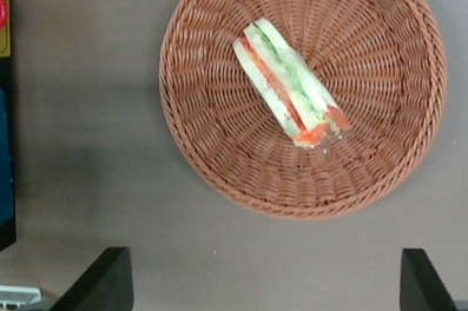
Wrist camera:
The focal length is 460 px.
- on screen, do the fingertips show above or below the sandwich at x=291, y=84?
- In the picture, the fingertips are below the sandwich at x=291, y=84.
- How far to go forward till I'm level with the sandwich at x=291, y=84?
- 268mm in the pointing direction.
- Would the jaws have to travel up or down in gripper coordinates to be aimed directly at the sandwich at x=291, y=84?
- The gripper should go up.
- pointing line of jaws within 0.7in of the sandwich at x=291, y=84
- No.
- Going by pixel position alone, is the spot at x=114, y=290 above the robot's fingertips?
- No.
